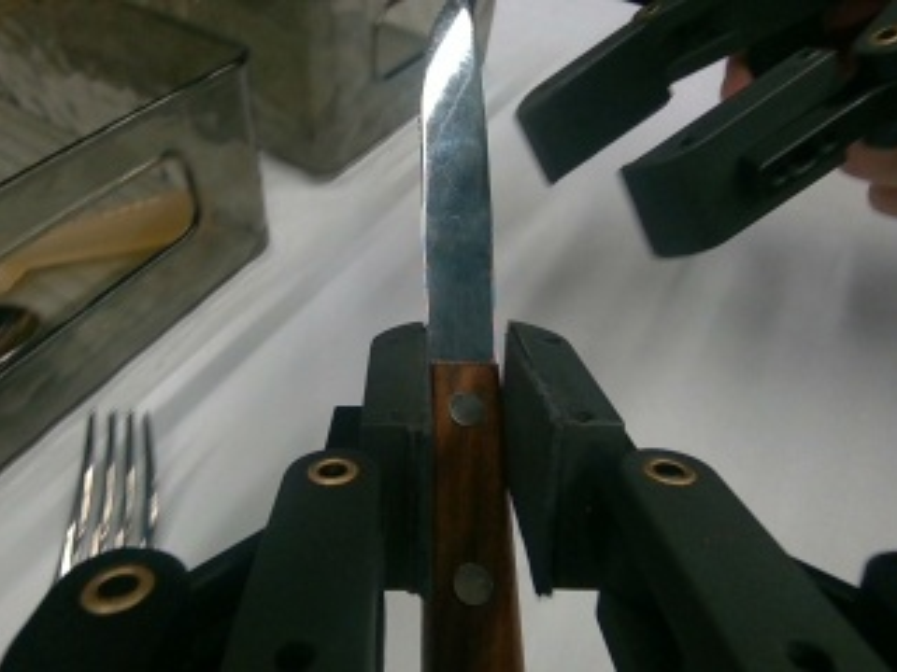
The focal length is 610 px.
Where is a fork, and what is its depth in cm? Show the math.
Position in the image: (113, 511)
Edges: (75, 492), (158, 507)
Span in the image = sqrt((158 - 75)^2 + (507 - 492)^2) = 84 px
Actual span ≈ 2.5 cm
Distance = focal length * actual span / span in the image = 610 * 2.5 / 84 = 18.2 cm
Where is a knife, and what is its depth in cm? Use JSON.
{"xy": [472, 623], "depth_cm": 8.0}
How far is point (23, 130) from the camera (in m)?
0.28
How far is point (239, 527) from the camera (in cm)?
17.0
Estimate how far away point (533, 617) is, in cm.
16.1
